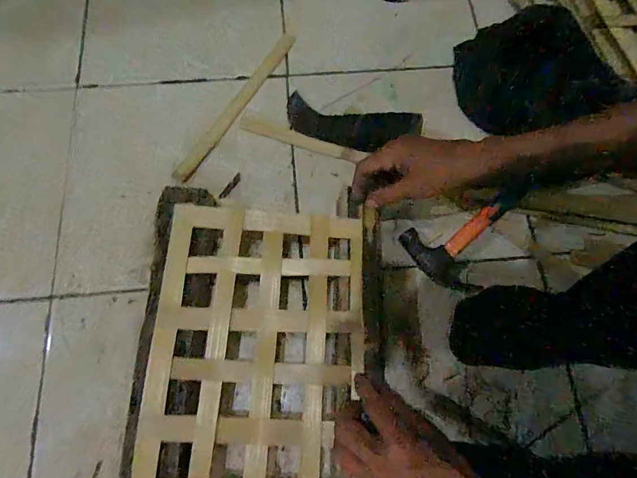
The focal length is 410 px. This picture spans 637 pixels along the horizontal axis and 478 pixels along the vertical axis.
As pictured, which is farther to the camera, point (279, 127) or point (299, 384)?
point (279, 127)

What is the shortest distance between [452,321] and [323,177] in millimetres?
242

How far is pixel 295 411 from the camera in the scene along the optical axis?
406 mm

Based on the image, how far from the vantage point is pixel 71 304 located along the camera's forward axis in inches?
18.78

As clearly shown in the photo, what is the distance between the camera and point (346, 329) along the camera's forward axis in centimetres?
42.8

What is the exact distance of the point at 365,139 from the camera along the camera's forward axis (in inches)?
21.30

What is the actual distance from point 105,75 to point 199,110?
5.77 inches

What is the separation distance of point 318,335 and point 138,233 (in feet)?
0.868

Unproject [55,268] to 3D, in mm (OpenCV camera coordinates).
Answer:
(-318, 36, 494)

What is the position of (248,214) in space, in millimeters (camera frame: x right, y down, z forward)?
(-79, -27, 460)

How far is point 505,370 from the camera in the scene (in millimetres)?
462

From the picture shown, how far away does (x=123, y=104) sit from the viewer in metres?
0.573

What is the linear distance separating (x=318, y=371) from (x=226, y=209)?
0.204 metres

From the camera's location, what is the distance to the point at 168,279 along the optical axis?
437 mm

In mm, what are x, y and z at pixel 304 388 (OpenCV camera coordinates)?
(-14, 150, 412)

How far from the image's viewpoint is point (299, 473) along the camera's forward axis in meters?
0.390

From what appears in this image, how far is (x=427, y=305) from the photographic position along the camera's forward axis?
493 mm

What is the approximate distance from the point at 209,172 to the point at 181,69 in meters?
0.179

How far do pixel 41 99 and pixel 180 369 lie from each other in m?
0.441

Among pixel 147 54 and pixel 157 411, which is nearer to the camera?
pixel 157 411

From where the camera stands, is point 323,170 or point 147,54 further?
point 147,54

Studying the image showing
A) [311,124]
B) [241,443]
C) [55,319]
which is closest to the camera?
[241,443]

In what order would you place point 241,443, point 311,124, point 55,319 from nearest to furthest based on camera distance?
1. point 241,443
2. point 55,319
3. point 311,124
